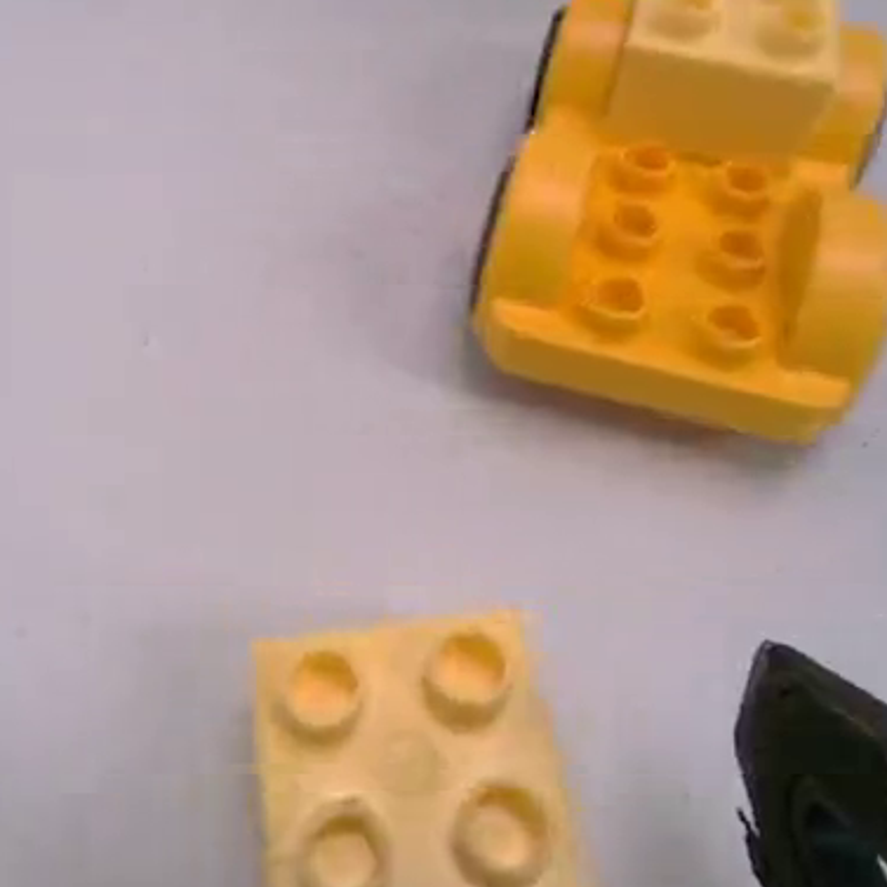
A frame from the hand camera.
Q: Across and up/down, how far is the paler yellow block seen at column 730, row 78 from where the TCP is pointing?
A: right: 6.2 cm / up: 5.0 cm
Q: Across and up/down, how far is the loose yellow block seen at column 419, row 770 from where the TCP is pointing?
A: right: 0.9 cm / down: 0.9 cm
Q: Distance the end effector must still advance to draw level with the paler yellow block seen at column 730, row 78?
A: 7.9 cm
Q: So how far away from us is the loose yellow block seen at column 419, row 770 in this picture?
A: 9.7 cm
